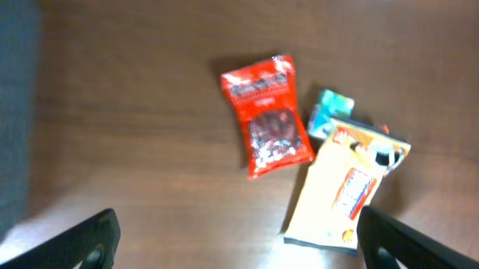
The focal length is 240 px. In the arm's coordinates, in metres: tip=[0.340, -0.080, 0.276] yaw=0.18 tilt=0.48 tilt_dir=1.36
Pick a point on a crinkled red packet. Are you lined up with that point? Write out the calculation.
Crinkled red packet: at (258, 86)
Going straight down, the gripper lands at: (203, 154)
Gap right in the picture ≈ 0.077 m
Gap up in the picture ≈ 0.102 m
Picture right, in the arm's axes = (cos(yaw), sin(yaw)) = (cos(0.18), sin(0.18)) = (0.984, 0.179)
Picture up, in the arm's axes = (-sin(yaw), cos(yaw)) = (-0.179, 0.984)
Move = gap right × picture right + gap up × picture up = 0.077 × (0.984, 0.179) + 0.102 × (-0.179, 0.984) = (0.058, 0.114) m
New position = tip + move = (0.340, -0.080) + (0.058, 0.114) = (0.398, 0.034) m
Distance to move = √(0.058² + 0.114²) = 0.128 m
Lined up (within 0.02 m)? 0.128 ≥ 0.02, so no
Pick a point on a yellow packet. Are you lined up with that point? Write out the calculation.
Yellow packet: at (361, 153)
Going straight down, the gripper lands at: (203, 154)
Gap right in the picture ≈ 0.232 m
Gap up in the picture ≈ 0.005 m
Picture right, in the arm's axes = (cos(yaw), sin(yaw)) = (cos(0.18), sin(0.18)) = (0.984, 0.179)
Picture up, in the arm's axes = (-sin(yaw), cos(yaw)) = (-0.179, 0.984)
Move = gap right × picture right + gap up × picture up = 0.232 × (0.984, 0.179) + 0.005 × (-0.179, 0.984) = (0.227, 0.046) m
New position = tip + move = (0.340, -0.080) + (0.227, 0.046) = (0.567, -0.034) m
Distance to move = √(0.227² + 0.046²) = 0.232 m
Lined up (within 0.02 m)? 0.232 ≥ 0.02, so no
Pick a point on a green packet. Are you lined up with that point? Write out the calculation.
Green packet: at (334, 104)
Going straight down, the gripper lands at: (203, 154)
Gap right in the picture ≈ 0.203 m
Gap up in the picture ≈ 0.079 m
Picture right, in the arm's axes = (cos(yaw), sin(yaw)) = (cos(0.18), sin(0.18)) = (0.984, 0.179)
Picture up, in the arm's axes = (-sin(yaw), cos(yaw)) = (-0.179, 0.984)
Move = gap right × picture right + gap up × picture up = 0.203 × (0.984, 0.179) + 0.079 × (-0.179, 0.984) = (0.186, 0.114) m
New position = tip + move = (0.340, -0.080) + (0.186, 0.114) = (0.526, 0.034) m
Distance to move = √(0.186² + 0.114²) = 0.218 m
Lined up (within 0.02 m)? 0.218 ≥ 0.02, so no
